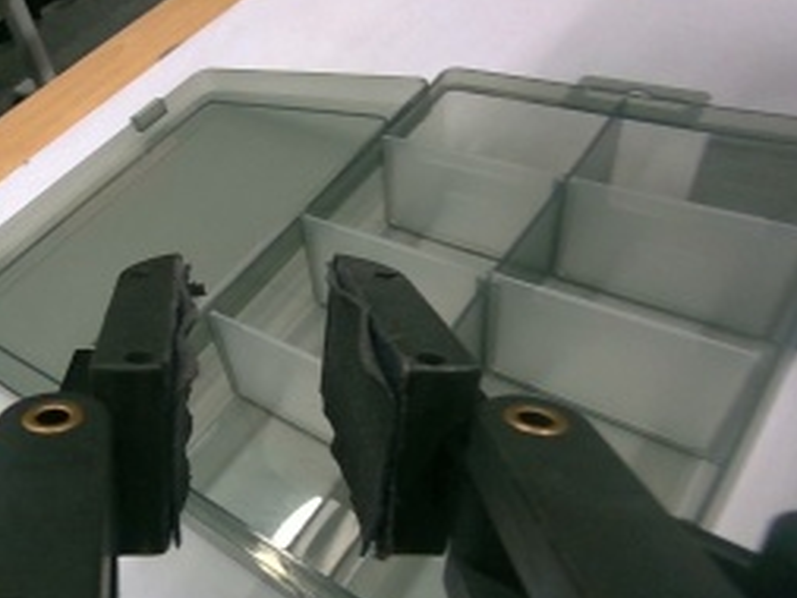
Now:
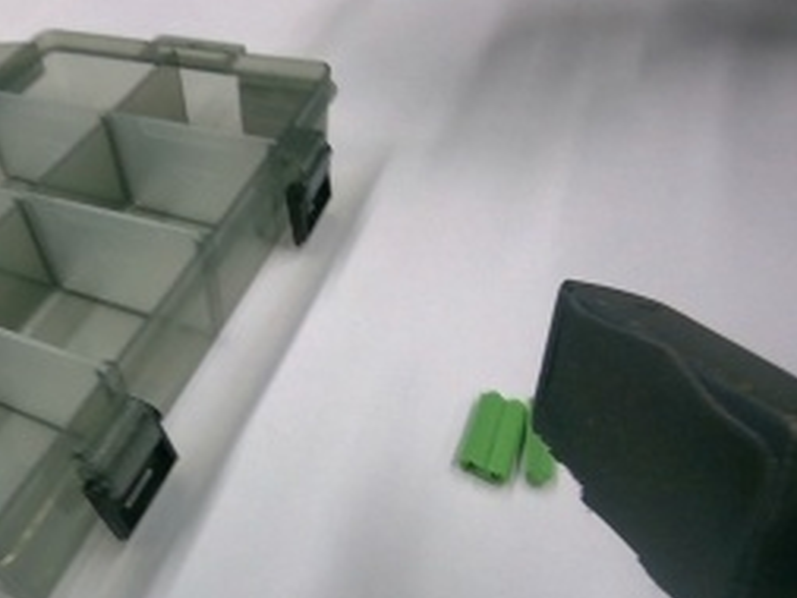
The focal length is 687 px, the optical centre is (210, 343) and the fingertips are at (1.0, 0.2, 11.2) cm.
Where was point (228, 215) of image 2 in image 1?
[776, 324]
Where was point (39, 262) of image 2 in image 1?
[477, 346]
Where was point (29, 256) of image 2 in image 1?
[471, 339]
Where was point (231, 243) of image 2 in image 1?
[777, 359]
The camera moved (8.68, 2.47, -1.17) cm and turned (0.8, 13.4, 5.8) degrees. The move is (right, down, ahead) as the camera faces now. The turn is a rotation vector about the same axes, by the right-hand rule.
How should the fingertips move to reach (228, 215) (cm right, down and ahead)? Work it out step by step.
Same point in image 1: (776, 324)
Lens distortion: small
Corrected for the turn = (776, 324) rotated by (-0.8, -13.4, -5.8) degrees = (543, 294)
Shift in x = 543 - 228 = 315 px
Pixels from centre = 543 - 210 = 333 px
Depth = (focal length · move right - pixels from centre · move ahead) / shift = (687 · 8.68 - 333 · (-1.17)) / 315 = (5963.16 - (-389.61)) / 315 = 6352.77 / 315 = 20.2 cm
Right of the camera = (x - centre x) · depth / focal length = (228 - 210) · 20.2 / 687 = 0.5 cm
Down from the camera = (y - centre y) · depth / focal length = (215 - 343) · 20.2 / 687 = -3.8 cm
Offset = (right, down, depth) - fingertips = (0.5, -3.8, 20.2) - (1.0, 0.2, 11.2) = (-0.5, -4.0, 9.0) cm
Is that point where the fingertips would close? no
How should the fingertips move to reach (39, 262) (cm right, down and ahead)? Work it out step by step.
Same point in image 1: (477, 346)
Lens distortion: small
Corrected for the turn = (477, 346) rotated by (-0.8, -13.4, -5.8) degrees = (304, 338)
Shift in x = 304 - 39 = 265 px
Pixels from centre = 304 - 210 = 94 px
Depth = (focal length · move right - pixels from centre · move ahead) / shift = (687 · 8.68 - 94 · (-1.17)) / 265 = (5963.16 - (-109.98)) / 265 = 6073.14 / 265 = 22.9 cm
Right of the camera = (x - centre x) · depth / focal length = (39 - 210) · 22.9 / 687 = -5.7 cm
Down from the camera = (y - centre y) · depth / focal length = (262 - 343) · 22.9 / 687 = -2.7 cm
Offset = (right, down, depth) - fingertips = (-5.7, -2.7, 22.9) - (1.0, 0.2, 11.2) = (-6.7, -2.9, 11.7) cm
Is that point where the fingertips would close? no
